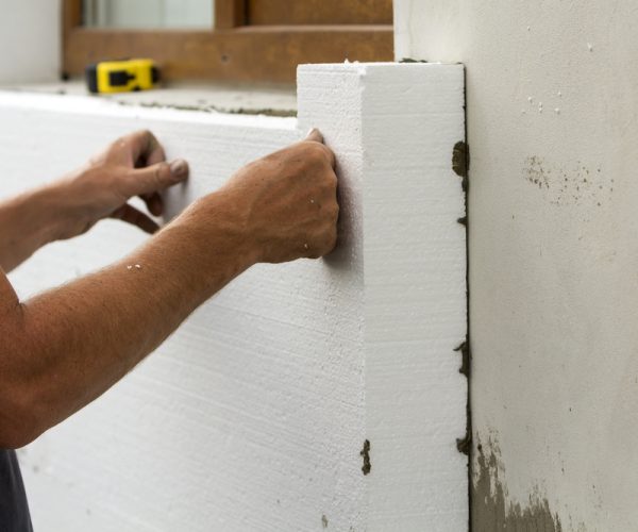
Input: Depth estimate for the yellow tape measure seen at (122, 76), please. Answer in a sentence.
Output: The distance between the lens and the yellow tape measure seen at (122, 76) is 174.8 centimetres.
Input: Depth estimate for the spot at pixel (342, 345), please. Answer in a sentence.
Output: The distance between the lens and the spot at pixel (342, 345) is 133.2 centimetres.
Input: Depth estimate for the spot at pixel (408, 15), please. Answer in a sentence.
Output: The distance between the lens and the spot at pixel (408, 15) is 134.1 centimetres.
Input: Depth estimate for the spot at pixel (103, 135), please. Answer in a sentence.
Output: The distance between the lens and the spot at pixel (103, 135) is 158.6 centimetres.
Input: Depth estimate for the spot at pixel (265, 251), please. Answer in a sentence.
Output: The distance between the lens and the spot at pixel (265, 251) is 129.8 centimetres.
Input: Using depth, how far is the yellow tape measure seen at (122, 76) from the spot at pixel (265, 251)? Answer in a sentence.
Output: The real-world distance between the yellow tape measure seen at (122, 76) and the spot at pixel (265, 251) is approximately 51.2 centimetres.
